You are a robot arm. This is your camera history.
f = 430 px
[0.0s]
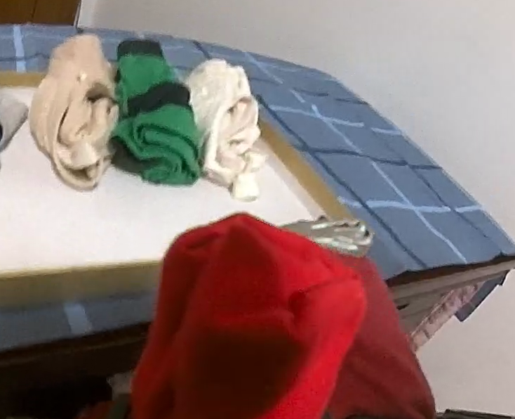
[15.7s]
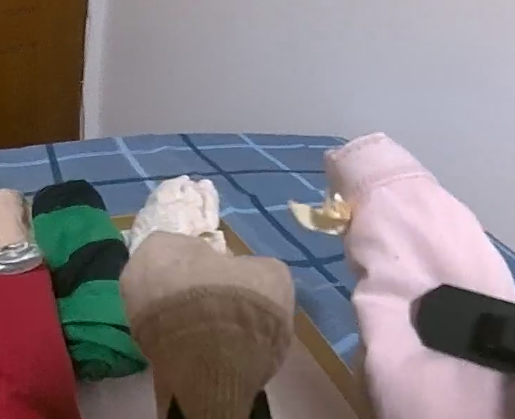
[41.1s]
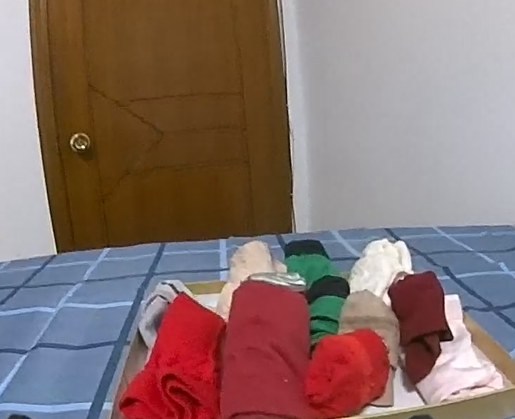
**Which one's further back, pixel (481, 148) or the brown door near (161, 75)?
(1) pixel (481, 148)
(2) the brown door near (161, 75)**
2

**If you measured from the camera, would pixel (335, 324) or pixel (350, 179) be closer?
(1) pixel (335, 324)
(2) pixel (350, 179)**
1

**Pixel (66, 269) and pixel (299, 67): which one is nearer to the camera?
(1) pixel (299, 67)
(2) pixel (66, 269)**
2

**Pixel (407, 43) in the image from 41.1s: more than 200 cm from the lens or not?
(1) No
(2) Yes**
1

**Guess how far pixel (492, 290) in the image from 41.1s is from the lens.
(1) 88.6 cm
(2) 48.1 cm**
2

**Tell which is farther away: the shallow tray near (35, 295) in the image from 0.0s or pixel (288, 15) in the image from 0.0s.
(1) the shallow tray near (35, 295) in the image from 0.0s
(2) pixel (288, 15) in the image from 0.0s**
2

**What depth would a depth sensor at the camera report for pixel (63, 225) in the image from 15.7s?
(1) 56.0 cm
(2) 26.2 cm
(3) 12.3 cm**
2

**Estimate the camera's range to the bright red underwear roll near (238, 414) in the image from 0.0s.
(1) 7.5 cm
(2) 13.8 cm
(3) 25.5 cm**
1

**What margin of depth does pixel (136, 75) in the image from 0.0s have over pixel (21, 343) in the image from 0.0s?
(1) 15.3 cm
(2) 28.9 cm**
1

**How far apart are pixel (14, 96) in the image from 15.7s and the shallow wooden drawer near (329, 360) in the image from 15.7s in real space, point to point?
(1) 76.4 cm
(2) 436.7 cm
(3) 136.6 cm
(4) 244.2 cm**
3

